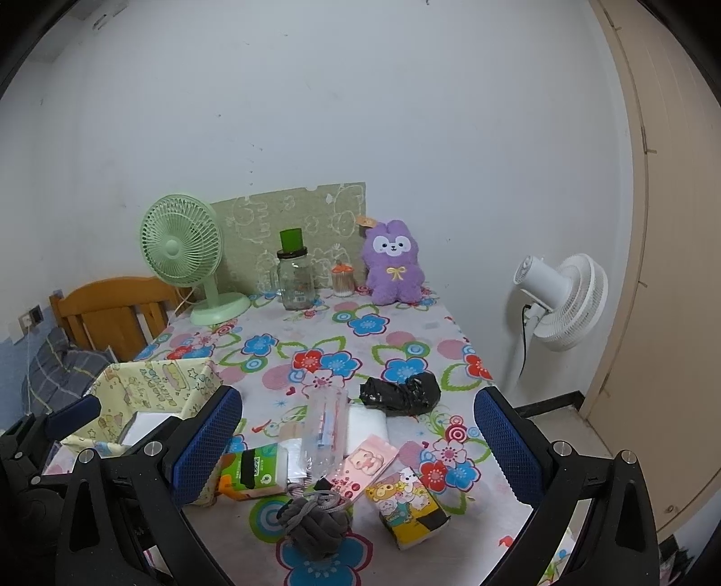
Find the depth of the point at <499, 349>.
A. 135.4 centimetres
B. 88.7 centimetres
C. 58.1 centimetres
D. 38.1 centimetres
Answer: B.
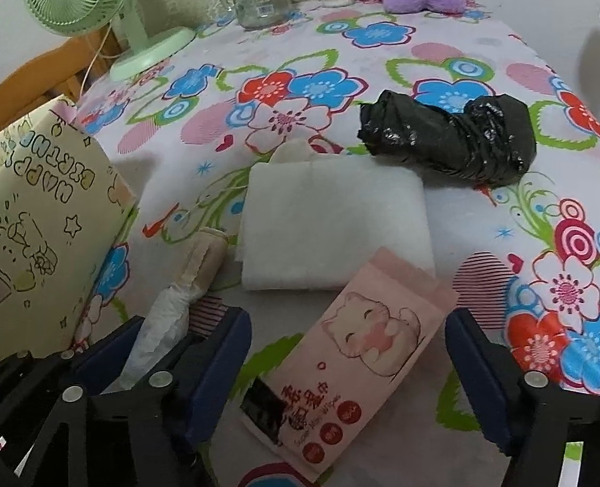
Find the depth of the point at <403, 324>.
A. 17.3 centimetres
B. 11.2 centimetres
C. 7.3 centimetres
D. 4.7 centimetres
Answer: B.
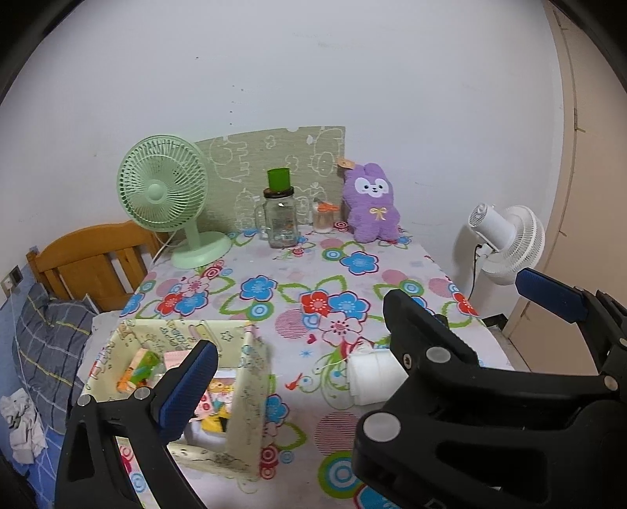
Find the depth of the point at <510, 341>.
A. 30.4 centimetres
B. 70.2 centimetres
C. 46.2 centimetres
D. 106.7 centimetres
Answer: D.
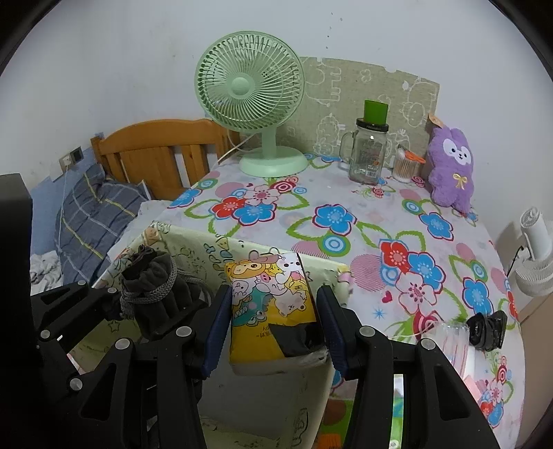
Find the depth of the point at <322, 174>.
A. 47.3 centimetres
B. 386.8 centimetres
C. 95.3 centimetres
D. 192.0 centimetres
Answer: A.
